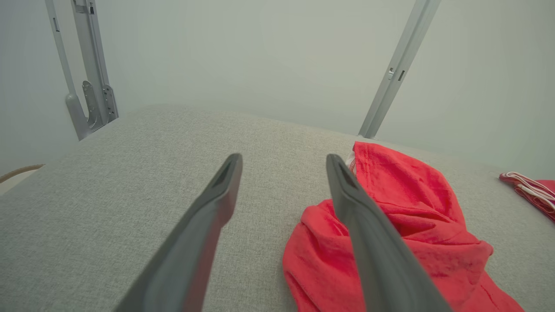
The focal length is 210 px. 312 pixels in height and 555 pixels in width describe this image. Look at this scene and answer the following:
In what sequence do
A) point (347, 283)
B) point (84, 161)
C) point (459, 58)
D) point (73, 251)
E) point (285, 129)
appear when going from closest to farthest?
point (347, 283) < point (73, 251) < point (84, 161) < point (285, 129) < point (459, 58)

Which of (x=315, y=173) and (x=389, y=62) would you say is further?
(x=389, y=62)

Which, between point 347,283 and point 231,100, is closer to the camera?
point 347,283

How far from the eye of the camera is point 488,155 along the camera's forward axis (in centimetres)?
84.3

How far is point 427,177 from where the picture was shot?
27.4cm

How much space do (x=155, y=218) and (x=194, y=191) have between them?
50 millimetres

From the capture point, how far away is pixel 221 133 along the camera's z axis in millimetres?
385

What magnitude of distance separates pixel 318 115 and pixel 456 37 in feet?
1.601

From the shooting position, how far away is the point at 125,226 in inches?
8.31

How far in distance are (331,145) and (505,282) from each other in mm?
302

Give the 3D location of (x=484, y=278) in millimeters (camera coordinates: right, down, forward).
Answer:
(238, 150, 228)

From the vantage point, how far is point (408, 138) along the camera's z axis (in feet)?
2.712

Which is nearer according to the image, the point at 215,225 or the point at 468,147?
the point at 215,225

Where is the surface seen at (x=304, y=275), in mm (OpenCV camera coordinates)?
(23, 105, 173)

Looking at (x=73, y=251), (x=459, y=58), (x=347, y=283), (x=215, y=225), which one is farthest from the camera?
(x=459, y=58)

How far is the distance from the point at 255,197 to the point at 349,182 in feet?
0.651

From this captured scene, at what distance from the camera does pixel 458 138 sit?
813mm

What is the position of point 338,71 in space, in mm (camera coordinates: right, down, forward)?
(206, -258, 704)

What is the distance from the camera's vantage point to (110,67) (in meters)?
0.733

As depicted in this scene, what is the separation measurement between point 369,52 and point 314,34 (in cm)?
18.6

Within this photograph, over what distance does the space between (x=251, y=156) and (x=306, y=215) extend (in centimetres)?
14.7

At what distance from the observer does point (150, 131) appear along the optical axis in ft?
1.181

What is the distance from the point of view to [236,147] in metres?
0.353
